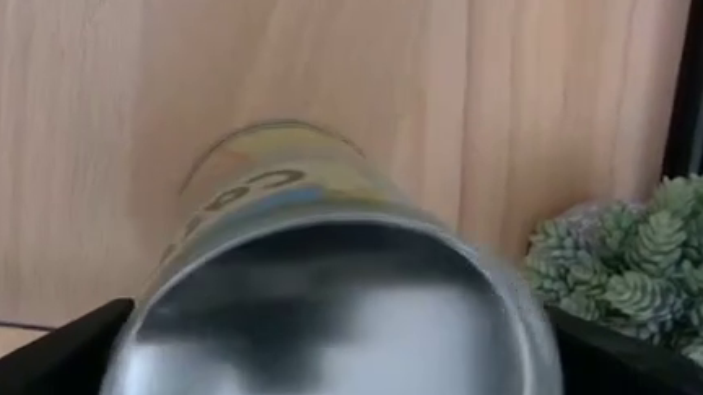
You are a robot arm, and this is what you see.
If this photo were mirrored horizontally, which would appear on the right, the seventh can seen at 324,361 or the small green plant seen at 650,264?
the seventh can

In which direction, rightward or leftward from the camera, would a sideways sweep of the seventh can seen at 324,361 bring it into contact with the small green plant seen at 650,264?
rightward

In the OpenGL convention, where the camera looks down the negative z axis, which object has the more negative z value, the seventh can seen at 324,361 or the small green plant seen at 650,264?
the small green plant

